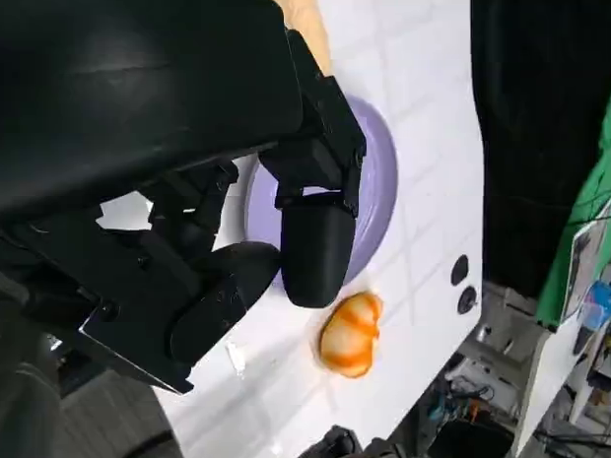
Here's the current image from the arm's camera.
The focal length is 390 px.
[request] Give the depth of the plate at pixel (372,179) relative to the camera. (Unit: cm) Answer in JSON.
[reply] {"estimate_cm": 41}
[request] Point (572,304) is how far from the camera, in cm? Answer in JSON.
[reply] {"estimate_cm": 85}
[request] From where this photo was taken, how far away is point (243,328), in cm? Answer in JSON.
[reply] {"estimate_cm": 35}
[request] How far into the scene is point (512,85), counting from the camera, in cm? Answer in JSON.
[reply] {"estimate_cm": 78}
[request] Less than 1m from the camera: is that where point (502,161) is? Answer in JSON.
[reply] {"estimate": true}
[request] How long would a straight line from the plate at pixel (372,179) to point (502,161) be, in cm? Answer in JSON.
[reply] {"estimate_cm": 56}
